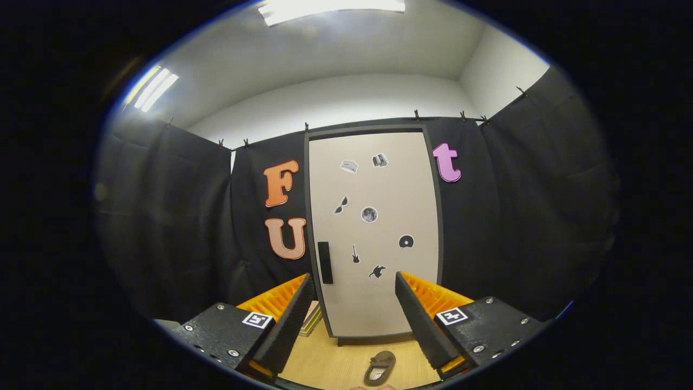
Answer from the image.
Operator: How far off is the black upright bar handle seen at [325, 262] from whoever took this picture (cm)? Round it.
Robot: 43
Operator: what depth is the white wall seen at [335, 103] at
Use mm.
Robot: 1514
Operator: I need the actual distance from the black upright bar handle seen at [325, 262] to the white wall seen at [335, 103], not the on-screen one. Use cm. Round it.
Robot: 171
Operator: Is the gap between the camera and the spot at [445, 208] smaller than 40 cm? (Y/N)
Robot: N
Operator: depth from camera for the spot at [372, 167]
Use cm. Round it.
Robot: 46
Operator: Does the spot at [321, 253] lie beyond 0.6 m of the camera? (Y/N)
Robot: N
